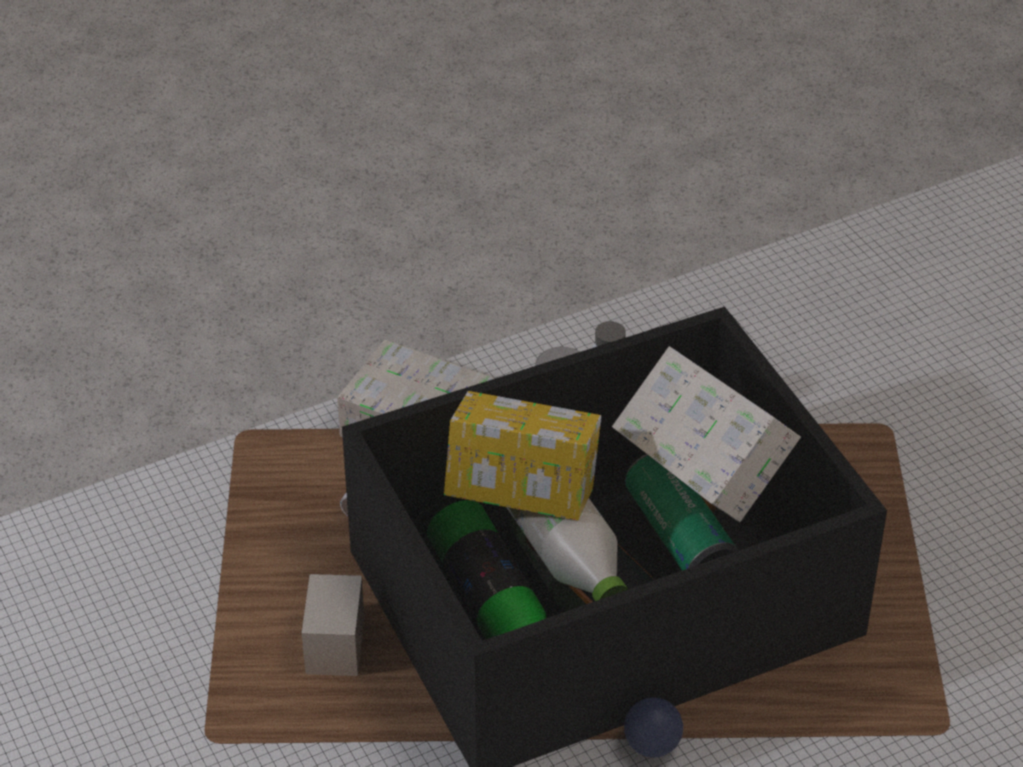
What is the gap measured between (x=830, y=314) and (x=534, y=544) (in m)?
0.546

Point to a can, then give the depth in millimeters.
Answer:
[677, 514], 2096 millimeters

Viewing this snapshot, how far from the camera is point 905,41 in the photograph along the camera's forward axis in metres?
3.986

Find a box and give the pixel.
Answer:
(706,434)

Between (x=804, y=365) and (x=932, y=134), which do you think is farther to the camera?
(x=932, y=134)

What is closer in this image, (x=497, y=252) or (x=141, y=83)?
(x=497, y=252)

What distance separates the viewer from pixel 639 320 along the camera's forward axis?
245.1 cm

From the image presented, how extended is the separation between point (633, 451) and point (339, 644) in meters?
0.387

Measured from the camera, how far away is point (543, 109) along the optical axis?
3.841 metres

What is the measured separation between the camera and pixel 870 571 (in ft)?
6.773

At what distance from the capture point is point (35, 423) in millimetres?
3290

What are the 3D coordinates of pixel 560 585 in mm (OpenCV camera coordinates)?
(46, 188, 2117)

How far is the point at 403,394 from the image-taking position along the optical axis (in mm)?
2284

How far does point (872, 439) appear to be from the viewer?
2.319 meters

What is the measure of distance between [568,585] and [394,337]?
135.8 cm

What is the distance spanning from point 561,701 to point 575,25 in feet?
7.308

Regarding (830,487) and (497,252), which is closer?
(830,487)

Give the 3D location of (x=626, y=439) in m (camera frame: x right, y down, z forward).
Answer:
(0.114, 0.055, 2.256)

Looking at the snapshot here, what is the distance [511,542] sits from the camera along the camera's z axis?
2.211m
